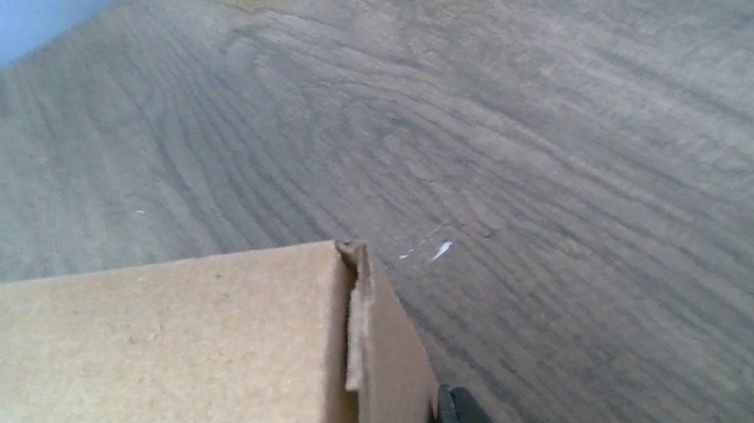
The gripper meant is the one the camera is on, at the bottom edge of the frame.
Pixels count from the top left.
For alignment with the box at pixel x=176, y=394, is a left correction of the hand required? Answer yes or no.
Yes.
